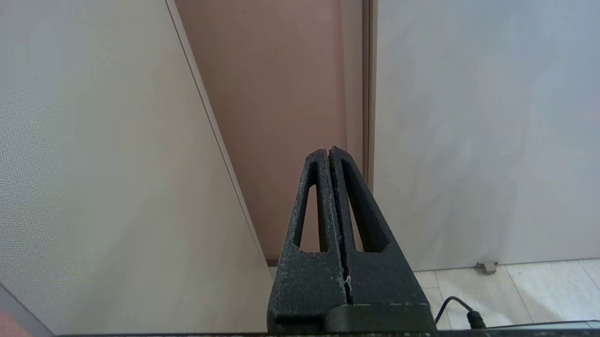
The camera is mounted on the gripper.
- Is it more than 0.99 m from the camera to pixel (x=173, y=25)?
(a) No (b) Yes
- (a) No
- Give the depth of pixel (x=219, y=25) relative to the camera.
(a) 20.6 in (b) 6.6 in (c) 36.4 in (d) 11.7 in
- (a) 20.6 in
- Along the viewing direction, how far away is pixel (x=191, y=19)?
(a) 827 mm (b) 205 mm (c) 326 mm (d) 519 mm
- (d) 519 mm
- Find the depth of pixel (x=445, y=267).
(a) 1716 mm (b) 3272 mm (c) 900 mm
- (c) 900 mm
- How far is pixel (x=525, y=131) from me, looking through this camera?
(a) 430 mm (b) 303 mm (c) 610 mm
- (c) 610 mm
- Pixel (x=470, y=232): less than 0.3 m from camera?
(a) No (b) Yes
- (a) No
